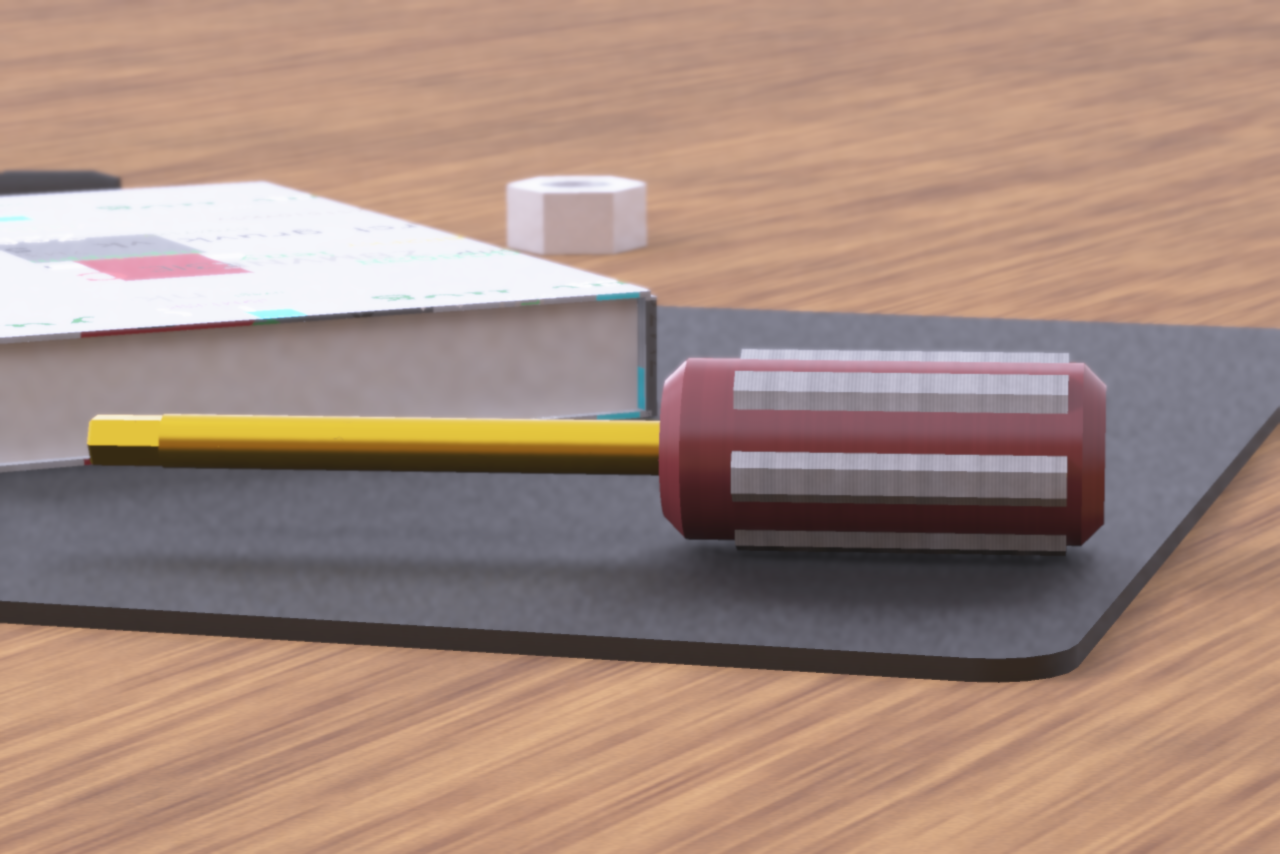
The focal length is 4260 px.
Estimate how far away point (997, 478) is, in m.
0.557
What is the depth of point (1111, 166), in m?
1.060
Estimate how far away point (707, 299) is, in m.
0.831
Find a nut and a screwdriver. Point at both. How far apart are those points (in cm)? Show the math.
Nut: pixel (576, 216), depth ≈ 89.5 cm
Screwdriver: pixel (751, 449), depth ≈ 56.1 cm
Offset in the image plane ≈ 5.5 cm
Depth offset = 89.5 - 56.1 = 33.4 cm
Distance = sqrt(offset in the image plane^2 + depth offset^2) = sqrt(5.5^2 + 33.4^2) = 33.8 cm
